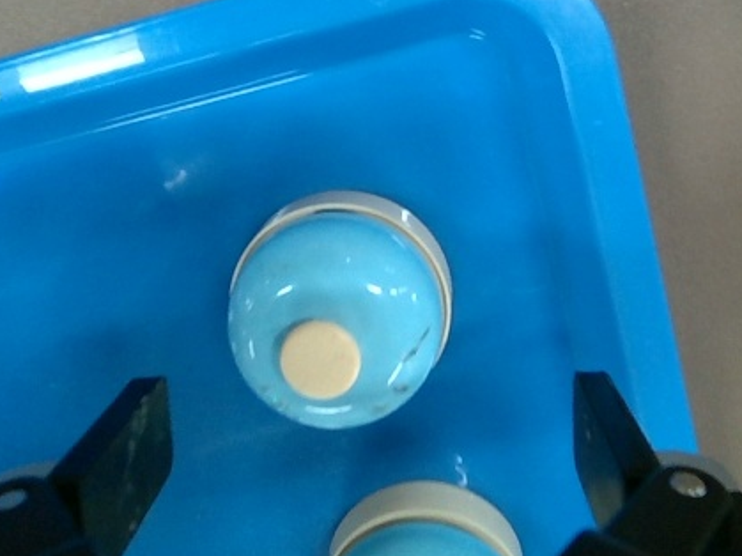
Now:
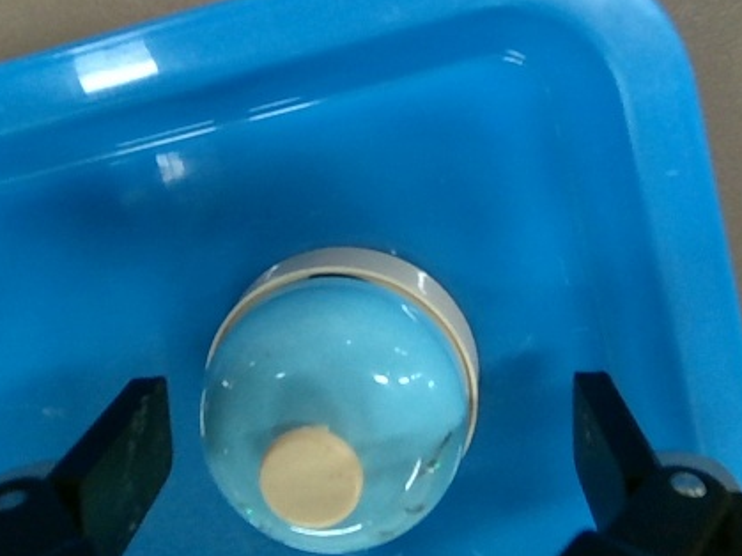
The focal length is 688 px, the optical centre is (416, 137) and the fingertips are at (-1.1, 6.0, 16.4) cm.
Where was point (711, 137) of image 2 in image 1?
[630, 96]
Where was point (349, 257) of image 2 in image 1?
[346, 197]
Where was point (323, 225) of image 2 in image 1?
[322, 175]
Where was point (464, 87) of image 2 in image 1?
[439, 60]
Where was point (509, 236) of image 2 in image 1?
[476, 182]
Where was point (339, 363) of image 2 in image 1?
[341, 276]
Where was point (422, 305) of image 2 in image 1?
[406, 234]
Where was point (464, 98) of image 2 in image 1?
[439, 69]
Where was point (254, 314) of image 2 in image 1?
[268, 243]
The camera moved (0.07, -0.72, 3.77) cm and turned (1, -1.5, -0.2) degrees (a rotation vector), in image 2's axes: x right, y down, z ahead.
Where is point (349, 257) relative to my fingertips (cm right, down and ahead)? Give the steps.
Match in image 1: (346, 197)
Lens distortion: small
Corrected for the turn = (346, 197) rotated by (-1, 1.5, 0.2) degrees = (364, 209)
Shift in y = 209 - 257 = -48 px
Pixels from centre = 209 - 137 = 72 px
Depth = (focal length · move down - pixels from centre · move ahead) / shift = (688 · (-0.72) - 72 · 3.77) / (-48) = (-495.36 - 271.44) / (-48) = -766.8 / (-48) = 16.0 cm
Right of the camera = (x - centre x) · depth / focal length = (349 - 416) · 16.0 / 688 = -1.6 cm
Down from the camera = (y - centre y) · depth / focal length = (257 - 137) · 16.0 / 688 = 2.8 cm
Offset = (right, down, depth) - fingertips = (-1.6, 2.8, 16.0) - (-1.1, 6.0, 16.4) = (-0.5, -3.2, -0.4) cm
Would the fingertips close on that exact spot? no
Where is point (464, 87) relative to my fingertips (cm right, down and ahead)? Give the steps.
Match in image 1: (439, 60)
Lens distortion: small
Corrected for the turn = (439, 60) rotated by (-1, 1.5, 0.2) degrees = (457, 72)
Shift in y = 72 - 87 = -15 px
Pixels from centre = 72 - 137 = -65 px
Depth = (focal length · move down - pixels from centre · move ahead) / shift = (688 · (-0.72) - (-65) · 3.77) / (-15) = (-495.36 - (-245.05)) / (-15) = -250.31 / (-15) = 16.7 cm
Right of the camera = (x - centre x) · depth / focal length = (464 - 416) · 16.7 / 688 = 1.2 cm
Down from the camera = (y - centre y) · depth / focal length = (87 - 137) · 16.7 / 688 = -1.2 cm
Offset = (right, down, depth) - fingertips = (1.2, -1.2, 16.7) - (-1.1, 6.0, 16.4) = (2.3, -7.2, 0.3) cm
Would the fingertips close on that exact spot? no
